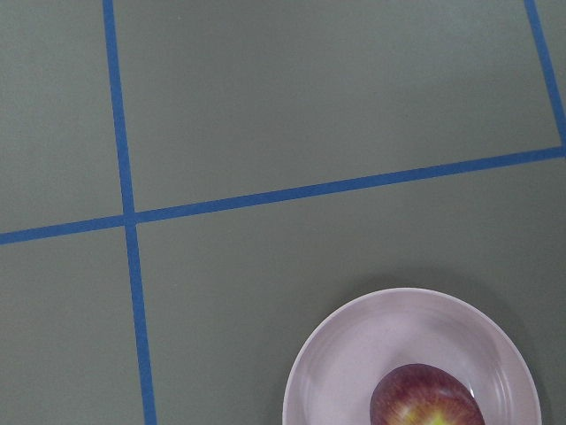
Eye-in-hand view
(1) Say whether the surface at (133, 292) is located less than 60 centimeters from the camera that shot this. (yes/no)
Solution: Yes.
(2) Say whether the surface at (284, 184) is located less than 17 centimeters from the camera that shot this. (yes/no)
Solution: No.
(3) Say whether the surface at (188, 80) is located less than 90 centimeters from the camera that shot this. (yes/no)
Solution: Yes.
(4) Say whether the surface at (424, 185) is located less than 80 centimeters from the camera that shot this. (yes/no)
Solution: Yes.
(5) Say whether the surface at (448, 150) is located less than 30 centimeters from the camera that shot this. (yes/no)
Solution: No.
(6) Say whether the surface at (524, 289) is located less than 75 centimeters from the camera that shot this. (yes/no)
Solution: Yes.
